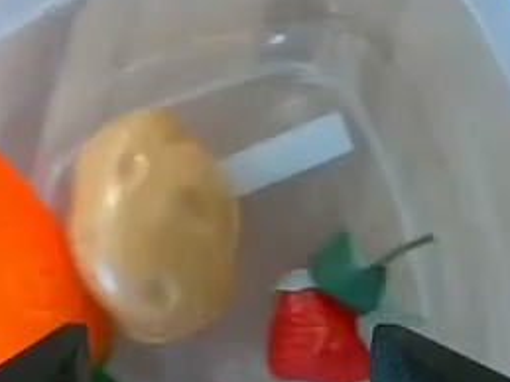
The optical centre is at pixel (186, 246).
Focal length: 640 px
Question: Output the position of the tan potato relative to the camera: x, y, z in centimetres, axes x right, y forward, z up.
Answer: (-0.8, 15.3, 0.4)

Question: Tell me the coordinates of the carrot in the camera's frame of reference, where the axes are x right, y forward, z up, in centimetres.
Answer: (-4.3, 16.2, -1.1)

